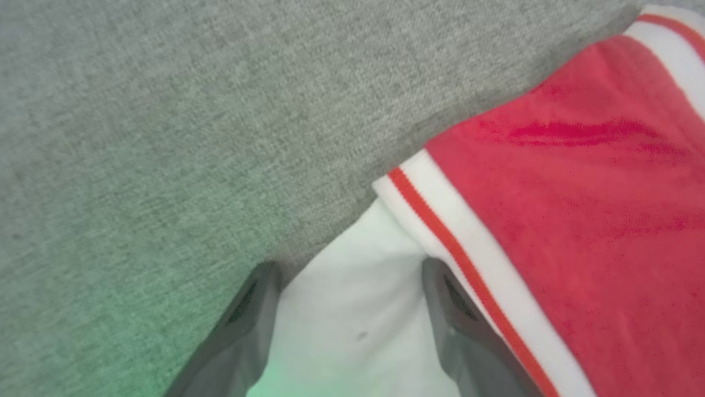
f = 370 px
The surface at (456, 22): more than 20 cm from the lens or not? No
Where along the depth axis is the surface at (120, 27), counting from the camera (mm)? 108 mm
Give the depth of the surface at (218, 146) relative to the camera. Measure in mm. 112 mm
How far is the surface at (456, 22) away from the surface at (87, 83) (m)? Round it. 0.11 m
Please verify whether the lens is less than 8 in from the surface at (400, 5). Yes
